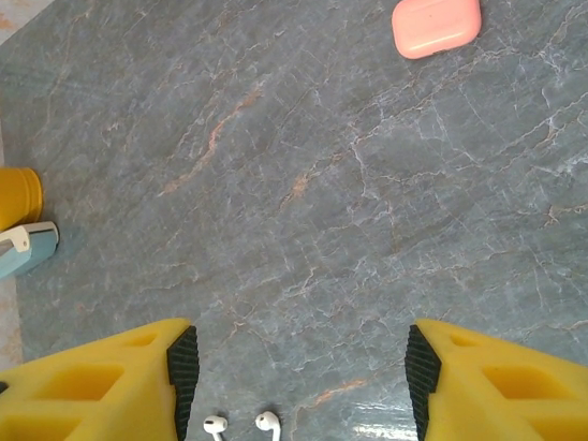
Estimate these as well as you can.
sideways move needed to align with the pink case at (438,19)? Measure in m. Answer: From here, 0.09 m right.
how far do I still have to push forward to be even with the pink case
Measure in m. Answer: 0.24 m forward.
Is the gap between the fingertips and the white earbud at (266,422) smaller than 0.17 m? Yes or no? Answer: no
In the camera's picture, would you move the gripper up or down to point at the pink case? Answer: Up in the wrist-cam view.
